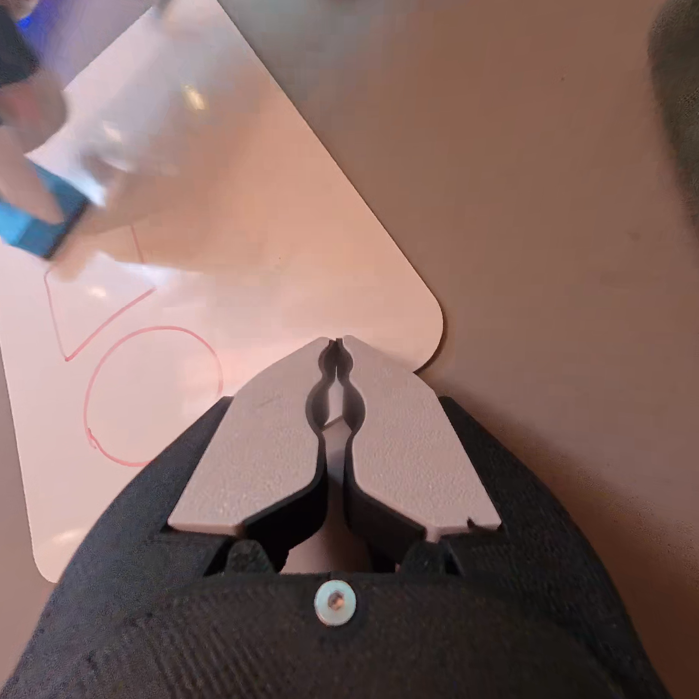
The surface at (612,236) is at a depth of 13.4 centimetres.
The surface at (180,65) is at a depth of 23.1 centimetres.
The surface at (648,128) is at a depth of 14.1 centimetres.
The surface at (141,42) is at a depth of 25.1 centimetres.
The surface at (259,12) is at a depth of 22.2 centimetres.
